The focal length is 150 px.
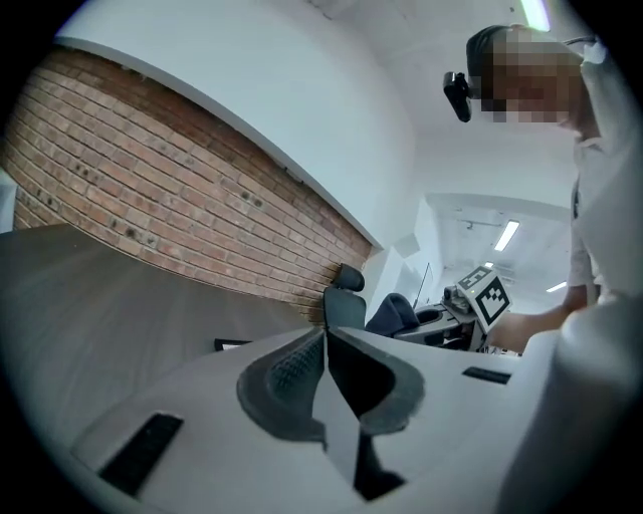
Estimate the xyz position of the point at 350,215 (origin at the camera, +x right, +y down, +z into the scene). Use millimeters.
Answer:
(171, -257, 955)

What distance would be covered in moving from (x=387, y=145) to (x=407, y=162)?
46.5 cm

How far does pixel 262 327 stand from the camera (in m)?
0.491

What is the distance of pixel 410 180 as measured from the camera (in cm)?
146.6

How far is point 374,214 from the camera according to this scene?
110.8cm

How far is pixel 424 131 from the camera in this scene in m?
1.480

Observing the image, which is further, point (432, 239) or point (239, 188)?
point (432, 239)

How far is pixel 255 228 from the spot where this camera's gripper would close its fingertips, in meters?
0.710

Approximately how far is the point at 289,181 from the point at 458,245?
459.7cm

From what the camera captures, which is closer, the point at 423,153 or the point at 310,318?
the point at 310,318

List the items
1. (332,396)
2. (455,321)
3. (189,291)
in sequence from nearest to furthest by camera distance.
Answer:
(455,321), (332,396), (189,291)

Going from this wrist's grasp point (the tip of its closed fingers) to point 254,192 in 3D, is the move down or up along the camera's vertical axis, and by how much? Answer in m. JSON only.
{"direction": "up", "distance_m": 0.354}

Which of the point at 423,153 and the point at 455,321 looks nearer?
the point at 455,321

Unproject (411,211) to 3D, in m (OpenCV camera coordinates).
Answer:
(0.799, -0.398, 1.245)

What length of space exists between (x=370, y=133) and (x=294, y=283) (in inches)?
47.39

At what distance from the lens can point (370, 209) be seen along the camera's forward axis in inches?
41.87

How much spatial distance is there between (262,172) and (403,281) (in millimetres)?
1870

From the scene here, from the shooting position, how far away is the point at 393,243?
128.9 centimetres

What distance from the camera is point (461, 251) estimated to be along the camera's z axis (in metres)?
3.453

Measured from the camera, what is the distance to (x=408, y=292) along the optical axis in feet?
6.660

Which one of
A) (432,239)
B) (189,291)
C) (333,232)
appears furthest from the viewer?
(432,239)

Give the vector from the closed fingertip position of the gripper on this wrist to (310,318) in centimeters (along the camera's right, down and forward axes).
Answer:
(-10.3, 42.4, 97.0)

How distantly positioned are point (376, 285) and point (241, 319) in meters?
1.089

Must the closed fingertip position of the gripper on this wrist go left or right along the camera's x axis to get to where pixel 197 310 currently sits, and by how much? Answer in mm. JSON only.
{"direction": "left", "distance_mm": 400}

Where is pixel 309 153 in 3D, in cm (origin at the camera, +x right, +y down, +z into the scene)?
(-6.7, -50.0, 66.0)

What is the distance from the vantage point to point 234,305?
54.6 cm

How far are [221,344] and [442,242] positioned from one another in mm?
4824
